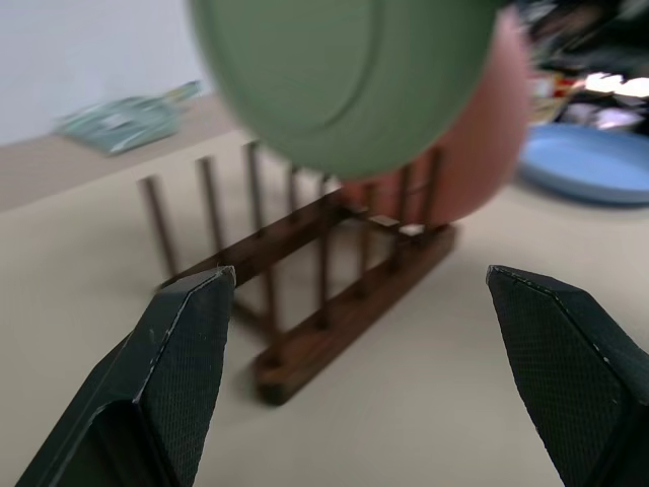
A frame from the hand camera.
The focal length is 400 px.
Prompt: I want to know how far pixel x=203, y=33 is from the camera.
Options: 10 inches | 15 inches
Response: 10 inches

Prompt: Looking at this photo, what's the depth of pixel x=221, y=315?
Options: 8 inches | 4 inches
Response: 4 inches

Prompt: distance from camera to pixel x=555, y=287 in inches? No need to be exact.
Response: 3 inches

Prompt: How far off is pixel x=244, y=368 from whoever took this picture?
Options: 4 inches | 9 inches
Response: 9 inches

